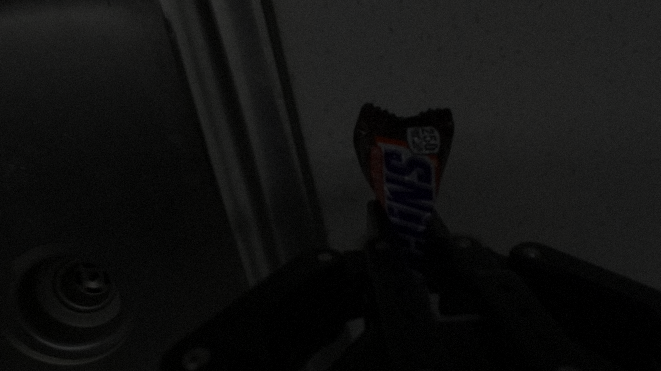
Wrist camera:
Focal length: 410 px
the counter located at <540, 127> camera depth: 24 cm
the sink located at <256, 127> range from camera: 21 cm
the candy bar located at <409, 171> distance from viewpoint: 15 cm
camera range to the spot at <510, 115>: 23 cm
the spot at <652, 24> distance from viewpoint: 23 cm
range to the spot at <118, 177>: 33 cm
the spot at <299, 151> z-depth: 22 cm
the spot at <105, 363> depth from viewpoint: 37 cm
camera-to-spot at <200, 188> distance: 34 cm
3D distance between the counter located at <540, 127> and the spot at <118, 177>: 31 cm
